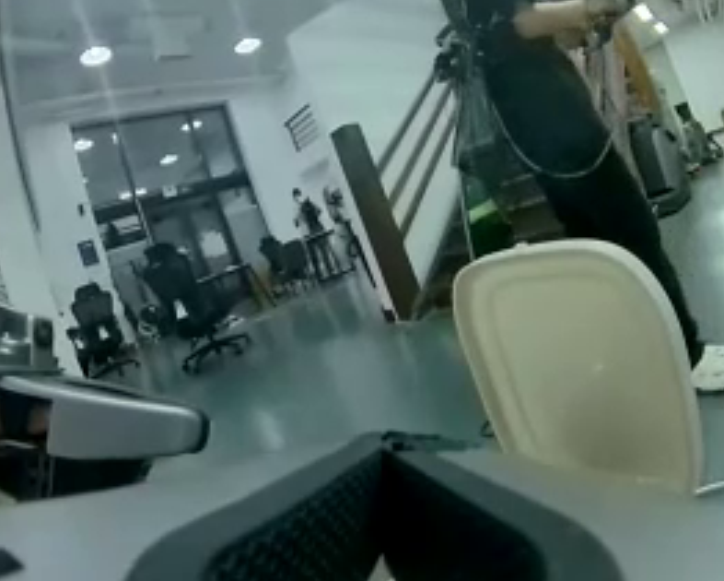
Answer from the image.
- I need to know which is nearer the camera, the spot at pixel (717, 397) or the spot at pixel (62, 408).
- the spot at pixel (62, 408)
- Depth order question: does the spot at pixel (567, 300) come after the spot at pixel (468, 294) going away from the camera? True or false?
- false
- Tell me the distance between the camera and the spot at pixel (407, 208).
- roughly 279.0cm
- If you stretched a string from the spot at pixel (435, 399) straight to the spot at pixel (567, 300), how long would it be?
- roughly 139.2cm
